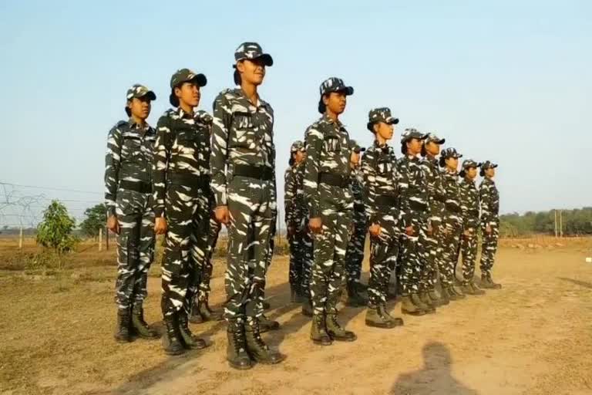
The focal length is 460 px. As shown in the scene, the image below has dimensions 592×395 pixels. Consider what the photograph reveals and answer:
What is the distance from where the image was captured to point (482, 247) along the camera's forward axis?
8.91 meters

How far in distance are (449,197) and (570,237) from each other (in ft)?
82.4

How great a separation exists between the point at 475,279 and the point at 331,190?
676cm

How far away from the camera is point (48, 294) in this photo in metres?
7.78

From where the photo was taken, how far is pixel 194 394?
3.04 m

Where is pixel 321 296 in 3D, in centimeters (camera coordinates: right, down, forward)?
(25, 100, 462)

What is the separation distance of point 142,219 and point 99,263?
1153 cm

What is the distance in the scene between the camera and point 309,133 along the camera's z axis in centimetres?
475

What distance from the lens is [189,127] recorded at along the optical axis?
4367mm

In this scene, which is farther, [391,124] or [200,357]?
[391,124]

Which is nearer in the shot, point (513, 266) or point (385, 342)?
point (385, 342)

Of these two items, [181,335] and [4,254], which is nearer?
[181,335]

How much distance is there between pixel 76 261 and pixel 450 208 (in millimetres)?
12984

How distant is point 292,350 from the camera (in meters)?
4.20

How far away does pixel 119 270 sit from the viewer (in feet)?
15.4

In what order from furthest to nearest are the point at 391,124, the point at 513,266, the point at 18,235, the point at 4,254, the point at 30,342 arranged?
the point at 18,235 → the point at 4,254 → the point at 513,266 → the point at 391,124 → the point at 30,342

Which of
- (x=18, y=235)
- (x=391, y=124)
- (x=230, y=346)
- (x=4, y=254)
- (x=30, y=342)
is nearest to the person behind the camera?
(x=230, y=346)

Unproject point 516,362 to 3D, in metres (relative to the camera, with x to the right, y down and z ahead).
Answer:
(1.82, 1.36, 3.79)

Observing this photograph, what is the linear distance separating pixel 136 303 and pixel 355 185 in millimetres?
4379

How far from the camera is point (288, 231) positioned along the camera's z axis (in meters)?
7.41

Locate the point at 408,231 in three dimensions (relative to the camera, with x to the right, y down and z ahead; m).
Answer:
(1.49, 0.46, 6.11)

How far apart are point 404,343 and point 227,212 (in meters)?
2.15

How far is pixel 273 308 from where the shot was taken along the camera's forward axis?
21.8ft
